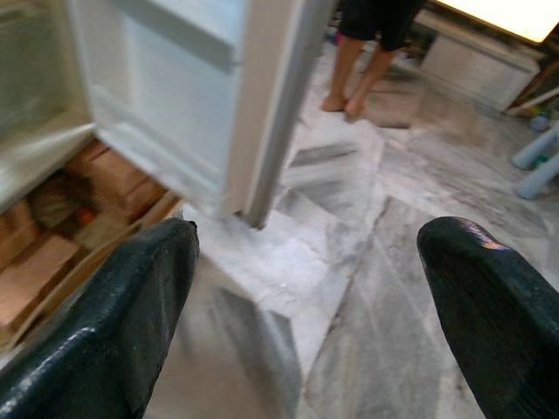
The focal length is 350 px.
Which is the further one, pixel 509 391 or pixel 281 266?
pixel 281 266

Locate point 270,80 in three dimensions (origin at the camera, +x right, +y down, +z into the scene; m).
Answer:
(-0.011, -0.169, 0.481)

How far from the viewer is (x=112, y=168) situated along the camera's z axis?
0.80 metres

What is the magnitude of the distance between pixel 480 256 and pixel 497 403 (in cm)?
2.9

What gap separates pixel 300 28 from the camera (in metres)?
0.43

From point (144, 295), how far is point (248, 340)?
85.3cm

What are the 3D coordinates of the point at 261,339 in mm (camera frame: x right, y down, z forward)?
(-41, 329, 869)

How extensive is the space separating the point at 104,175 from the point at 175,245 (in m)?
0.82

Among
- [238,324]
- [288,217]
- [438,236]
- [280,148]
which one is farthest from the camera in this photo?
[288,217]

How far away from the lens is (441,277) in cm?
9.0

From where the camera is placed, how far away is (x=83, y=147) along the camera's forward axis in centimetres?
79.1

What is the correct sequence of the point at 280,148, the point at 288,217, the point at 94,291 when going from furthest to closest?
the point at 288,217, the point at 280,148, the point at 94,291

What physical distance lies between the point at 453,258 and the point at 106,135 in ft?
2.78

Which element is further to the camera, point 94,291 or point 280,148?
point 280,148

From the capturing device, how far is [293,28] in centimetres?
43.0

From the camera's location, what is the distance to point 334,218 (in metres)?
1.19

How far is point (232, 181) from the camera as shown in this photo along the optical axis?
0.60 meters

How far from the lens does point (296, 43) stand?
1.447 feet

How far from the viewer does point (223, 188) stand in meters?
0.60

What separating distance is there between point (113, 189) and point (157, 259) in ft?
2.85

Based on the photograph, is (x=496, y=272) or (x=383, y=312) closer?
(x=496, y=272)

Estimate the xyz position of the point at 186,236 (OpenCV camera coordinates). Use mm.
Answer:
(-24, 8, 92)
